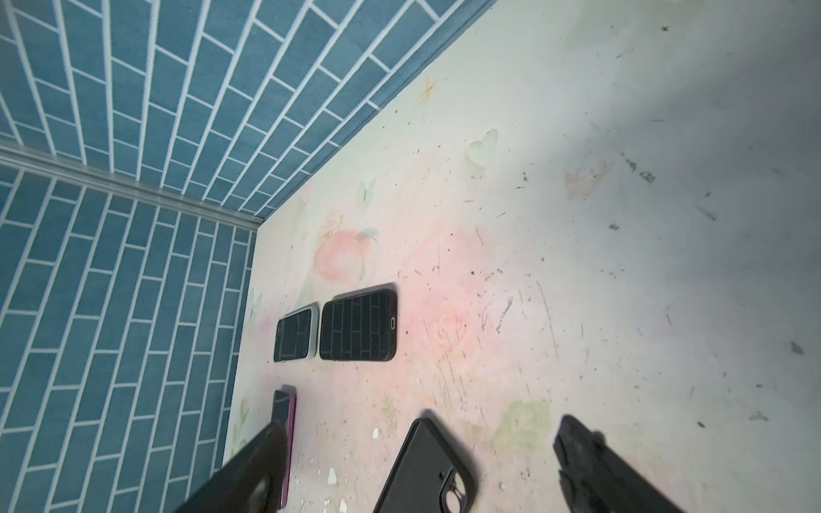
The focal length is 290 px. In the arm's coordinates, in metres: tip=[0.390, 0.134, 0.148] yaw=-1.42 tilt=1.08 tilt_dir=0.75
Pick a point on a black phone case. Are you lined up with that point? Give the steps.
Black phone case: at (357, 332)
Where the gripper would land, going straight down: (569, 407)
Offset right in the image ≈ -0.226 m
Offset up in the image ≈ 0.067 m
Image right, in the arm's axes = (cos(yaw), sin(yaw)) = (cos(-1.42), sin(-1.42)) = (0.150, -0.989)
Image up, in the arm's axes = (-sin(yaw), cos(yaw)) = (0.989, 0.150)
Move = offset right · image right + offset up · image up = -0.226 · (0.150, -0.989) + 0.067 · (0.989, 0.150) = (0.032, 0.234) m
New position = tip + move = (0.390, 0.134) + (0.032, 0.234) = (0.422, 0.368) m
Distance to move = √(0.032² + 0.234²) = 0.236 m
Lined up (within 0.02 m)? 0.236 ≥ 0.02, so no
